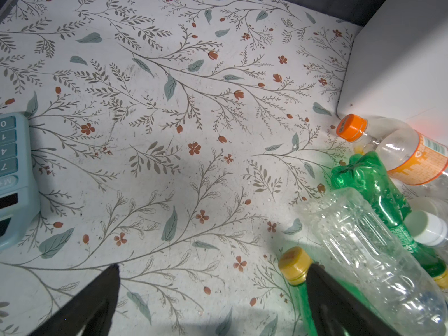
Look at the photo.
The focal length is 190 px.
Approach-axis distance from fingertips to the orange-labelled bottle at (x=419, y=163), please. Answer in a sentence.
The remaining forward travel before the fingers are even with the orange-labelled bottle at (x=419, y=163) is 0.135 m.
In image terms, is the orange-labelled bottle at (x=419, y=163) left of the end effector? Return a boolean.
False
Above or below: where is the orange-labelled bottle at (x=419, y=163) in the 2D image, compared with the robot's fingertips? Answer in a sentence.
The orange-labelled bottle at (x=419, y=163) appears above the robot's fingertips in the 2D image.
